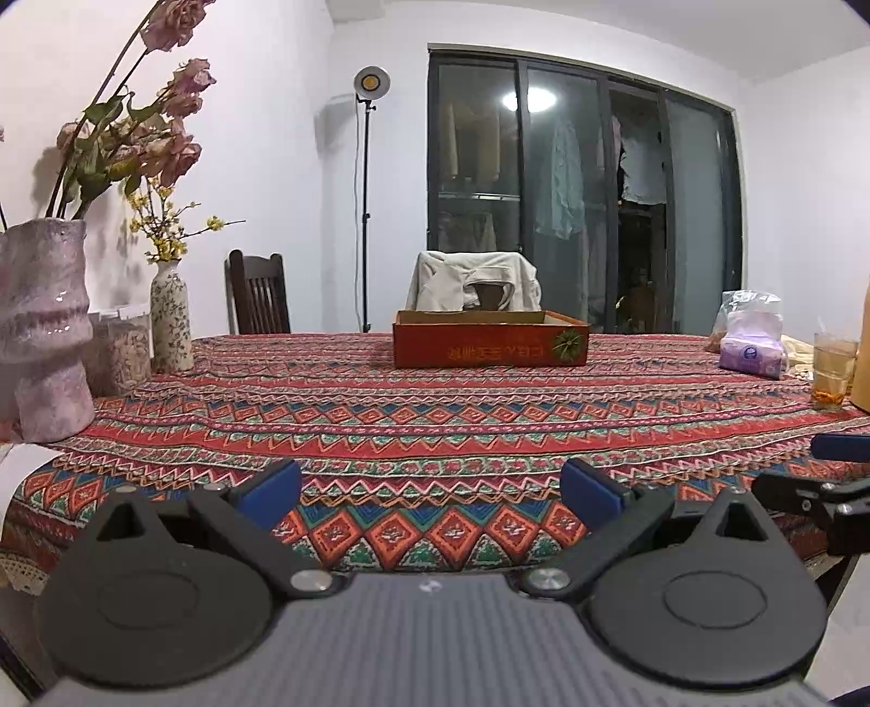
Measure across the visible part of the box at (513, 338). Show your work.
Actual size ~ 32.0 cm
Edges: (393, 339), (588, 338)
Size in the image = sqrt((588 - 393)**2 + (339 - 338)**2) = 195 px
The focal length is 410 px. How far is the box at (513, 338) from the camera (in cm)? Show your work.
Depth = focal length * actual size / size in the image = 410 * 32.0 / 195 = 67.3 cm
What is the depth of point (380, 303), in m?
2.230
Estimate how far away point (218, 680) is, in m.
0.034
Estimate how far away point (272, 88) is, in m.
1.165
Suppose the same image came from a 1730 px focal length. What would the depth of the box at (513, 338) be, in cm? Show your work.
Depth = focal length * actual size / size in the image = 1730 * 32.0 / 195 = 283.9 cm
